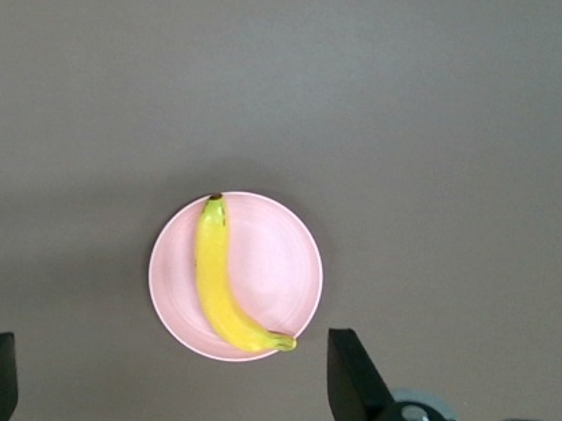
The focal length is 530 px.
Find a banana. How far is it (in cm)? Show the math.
Pixel: (224, 290)
Opposite edges: (197, 224), (263, 352)
Apparent size = sqrt((263 - 197)^2 + (352 - 224)^2) = 144 px
Actual size ≈ 16.6 cm
Distance = focal length * actual size / apparent size = 530 * 16.6 / 144 = 61.1 cm
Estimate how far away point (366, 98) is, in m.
0.607
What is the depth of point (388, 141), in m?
0.609
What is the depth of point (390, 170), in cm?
61.1
